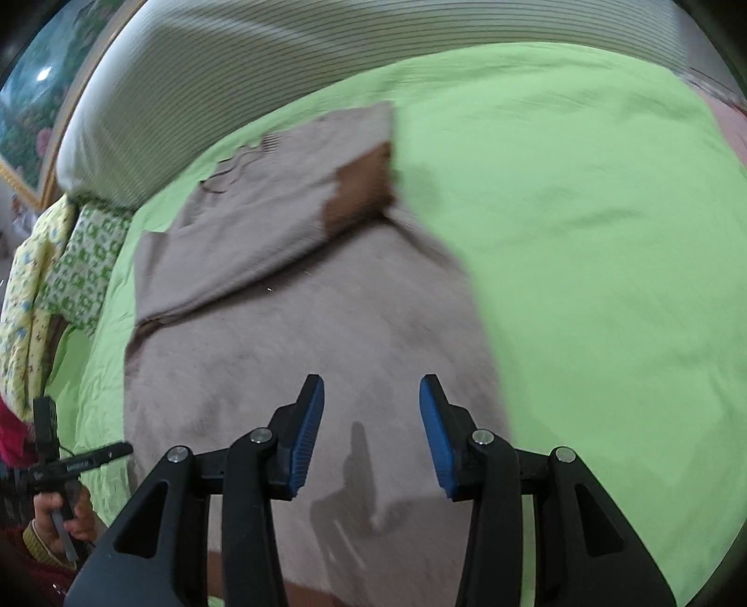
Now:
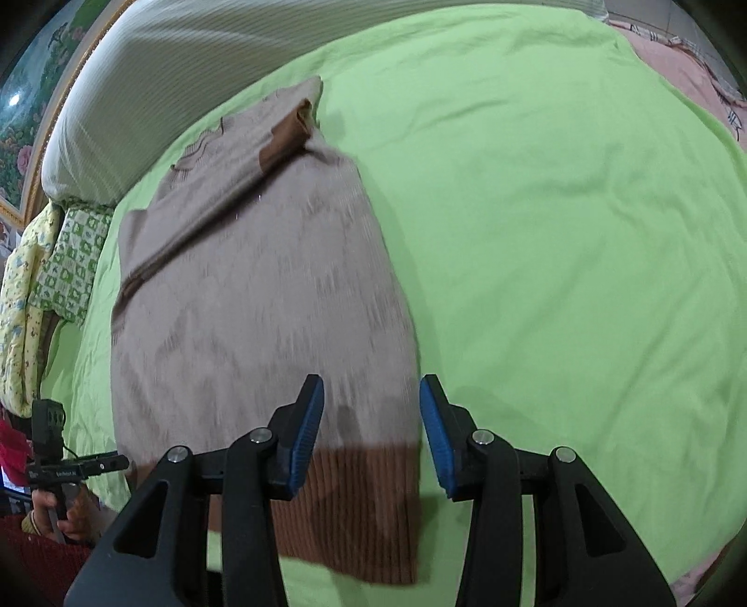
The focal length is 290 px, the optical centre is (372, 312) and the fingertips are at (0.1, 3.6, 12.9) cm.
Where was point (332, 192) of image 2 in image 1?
[423, 295]
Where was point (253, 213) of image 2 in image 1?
[311, 291]
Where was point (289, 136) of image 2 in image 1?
[364, 193]
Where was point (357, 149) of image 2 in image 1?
[460, 238]
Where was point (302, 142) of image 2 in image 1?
[382, 207]
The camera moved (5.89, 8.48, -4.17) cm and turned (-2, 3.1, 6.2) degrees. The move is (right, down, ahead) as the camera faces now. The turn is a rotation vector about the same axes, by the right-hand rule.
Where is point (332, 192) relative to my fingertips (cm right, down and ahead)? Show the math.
Match in image 1: (423, 295)
Lens distortion: too large to triangulate
Depth ≈ 22.1 cm
Right of the camera ≈ -3.3 cm
Down from the camera ≈ -9.8 cm
Offset = (right, down, depth) - fingertips = (-3.3, -9.8, 22.1) - (0.1, 3.6, 12.9) = (-3.4, -13.4, 9.2) cm
Between the fingers? no
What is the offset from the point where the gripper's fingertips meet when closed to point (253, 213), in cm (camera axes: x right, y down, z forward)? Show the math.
Match in image 1: (311, 291)
Lens distortion: too large to triangulate
Depth ≈ 27.3 cm
Right of the camera ≈ -12.4 cm
Down from the camera ≈ -10.4 cm
Offset = (right, down, depth) - fingertips = (-12.4, -10.4, 27.3) - (0.1, 3.6, 12.9) = (-12.5, -14.0, 14.4) cm
Between the fingers? no
